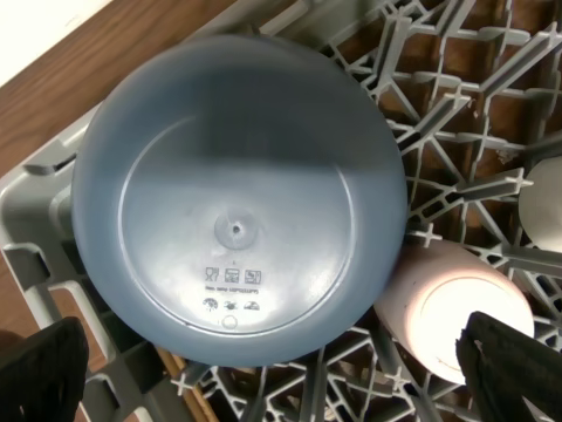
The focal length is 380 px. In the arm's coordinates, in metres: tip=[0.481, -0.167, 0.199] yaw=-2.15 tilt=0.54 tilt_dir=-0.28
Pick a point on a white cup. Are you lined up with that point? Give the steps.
White cup: pixel (446, 286)
Going straight down, the gripper lands at: (303, 293)
Error right in the image ≈ 0.068 m
Error up in the image ≈ 0.005 m
Image right, in the arm's axes = (cos(yaw), sin(yaw)) = (cos(-2.15), sin(-2.15)) = (-0.547, -0.837)
Image up, in the arm's axes = (-sin(yaw), cos(yaw)) = (0.837, -0.547)
Move = error right * image right + error up * image up = 0.068 * (-0.547, -0.837) + 0.005 * (0.837, -0.547) = (-0.033, -0.060) m
Goal = tip + move = (0.481, -0.167) + (-0.033, -0.060) = (0.448, -0.227) m
Length of the move = sqrt((-0.033)^2 + (-0.060)^2) = 0.068 m
Lined up (within 0.02 m)? 0.068 >= 0.02, so no
